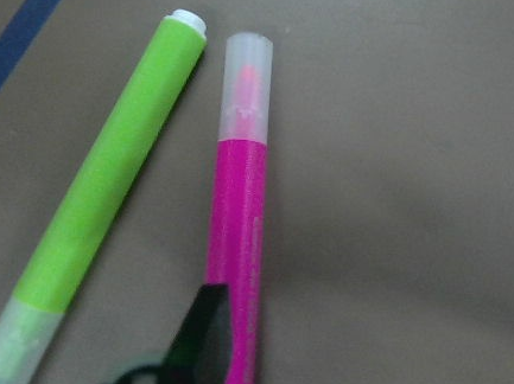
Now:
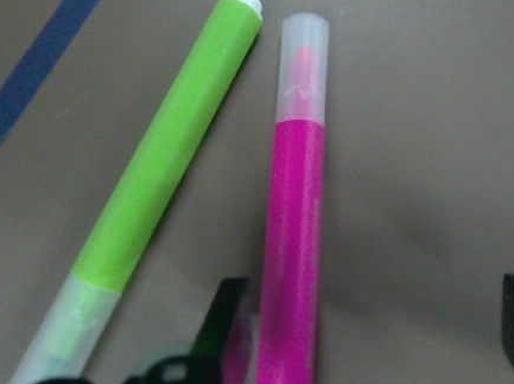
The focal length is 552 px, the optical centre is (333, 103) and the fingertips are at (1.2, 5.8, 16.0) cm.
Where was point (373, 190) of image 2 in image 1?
[317, 204]
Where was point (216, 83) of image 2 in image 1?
[159, 103]
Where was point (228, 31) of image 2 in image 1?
[170, 52]
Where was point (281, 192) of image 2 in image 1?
[223, 210]
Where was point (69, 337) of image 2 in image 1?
[11, 358]
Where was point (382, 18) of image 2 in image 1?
[329, 34]
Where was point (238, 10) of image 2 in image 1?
[180, 31]
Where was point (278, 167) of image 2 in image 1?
[220, 186]
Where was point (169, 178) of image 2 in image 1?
[109, 202]
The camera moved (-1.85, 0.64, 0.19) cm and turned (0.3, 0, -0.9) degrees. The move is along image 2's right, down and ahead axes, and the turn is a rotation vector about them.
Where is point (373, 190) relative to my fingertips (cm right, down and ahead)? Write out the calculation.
In image 1: (317, 204)
Lens distortion: small
Without the rotation = (317, 204) rotated by (-0.3, 0, 0.9) degrees = (315, 207)
Disparity in x = 315 − 373 = -58 px
Pixels from centre = 315 − 333 = -18 px
Depth = (focal length × move right − pixels from centre × move ahead) / disparity = (552 × (-1.85) − (-18) × 0.19) / (-58) = (-1021.2 − (-3.42)) / (-58) = -1017.78 / (-58) = 17.5 cm
Right of the camera = (x − centre x) × depth / focal length = (373 − 333) × 17.5 / 552 = 1.3 cm
Down from the camera = (y − centre y) × depth / focal length = (190 − 103) × 17.5 / 552 = 2.8 cm
From the fingertips = (right, down, depth) − fingertips = (1.3, 2.8, 17.5) − (1.2, 5.8, 16.0) = (0.1, -3.0, 1.5) cm
Between the fingers? no
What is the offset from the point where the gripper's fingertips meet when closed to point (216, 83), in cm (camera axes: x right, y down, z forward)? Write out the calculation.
In image 1: (159, 103)
Lens distortion: small
Without the rotation = (159, 103) rotated by (-0.3, 0, 0.9) degrees = (159, 103)
Disparity in x = 159 − 216 = -57 px
Pixels from centre = 159 − 333 = -174 px
Depth = (focal length × move right − pixels from centre × move ahead) / disparity = (552 × (-1.85) − (-174) × 0.19) / (-57) = (-1021.2 − (-33.06)) / (-57) = -988.14 / (-57) = 17.3 cm
Right of the camera = (x − centre x) × depth / focal length = (216 − 333) × 17.3 / 552 = -3.7 cm
Down from the camera = (y − centre y) × depth / focal length = (83 − 103) × 17.3 / 552 = -0.6 cm
From the fingertips = (right, down, depth) − fingertips = (-3.7, -0.6, 17.3) − (1.2, 5.8, 16.0) = (-4.9, -6.4, 1.3) cm
Between the fingers? no
